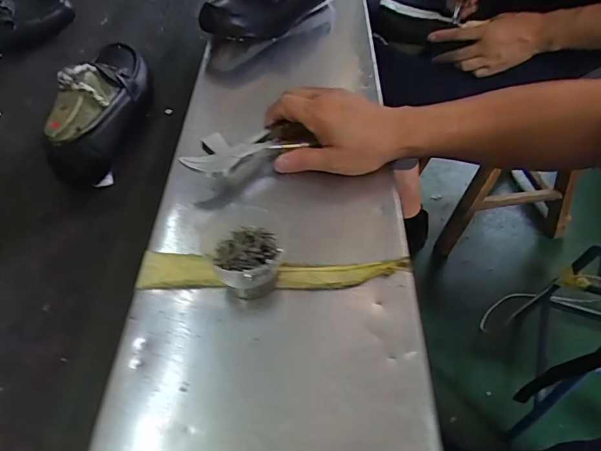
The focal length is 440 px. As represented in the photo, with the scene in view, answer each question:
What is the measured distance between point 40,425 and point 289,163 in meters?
0.296

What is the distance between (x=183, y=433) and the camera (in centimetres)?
28.6

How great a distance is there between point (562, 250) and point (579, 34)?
2.435 ft

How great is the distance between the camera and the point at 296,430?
288 millimetres

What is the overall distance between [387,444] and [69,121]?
0.402 meters

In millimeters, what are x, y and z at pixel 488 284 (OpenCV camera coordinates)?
(520, 164, 1224)

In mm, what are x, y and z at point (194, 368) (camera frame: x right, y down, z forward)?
(-75, 101, 313)

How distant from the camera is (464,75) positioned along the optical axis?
32.21 inches

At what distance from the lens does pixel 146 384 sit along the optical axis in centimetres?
30.7

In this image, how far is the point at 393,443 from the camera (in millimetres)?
284

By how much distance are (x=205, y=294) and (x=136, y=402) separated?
91mm

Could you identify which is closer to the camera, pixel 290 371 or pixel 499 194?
pixel 290 371

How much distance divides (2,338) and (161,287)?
14.6 cm

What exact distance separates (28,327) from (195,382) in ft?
0.583

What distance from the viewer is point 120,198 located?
0.479 m

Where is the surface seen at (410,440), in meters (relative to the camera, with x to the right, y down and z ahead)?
(0.071, 0.139, 0.285)

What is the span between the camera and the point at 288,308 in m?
0.344

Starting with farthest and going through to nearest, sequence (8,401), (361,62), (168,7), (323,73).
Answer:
(168,7) > (323,73) > (361,62) > (8,401)

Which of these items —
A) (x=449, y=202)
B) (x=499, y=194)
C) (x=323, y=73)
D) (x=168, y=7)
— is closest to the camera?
(x=323, y=73)

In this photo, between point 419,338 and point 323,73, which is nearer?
point 419,338

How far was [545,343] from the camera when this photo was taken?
0.991m

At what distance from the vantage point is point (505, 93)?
44.3 centimetres

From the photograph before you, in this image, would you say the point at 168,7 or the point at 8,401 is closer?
the point at 8,401
